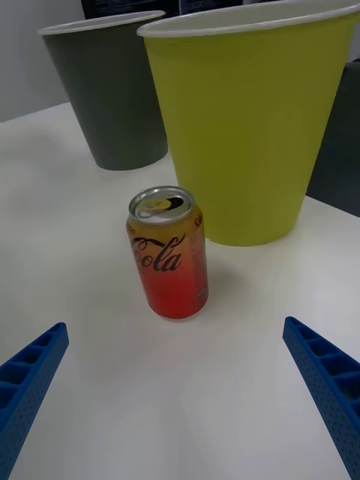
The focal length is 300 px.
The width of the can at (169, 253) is 6.5 cm.
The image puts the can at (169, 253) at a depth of 24.4 cm.
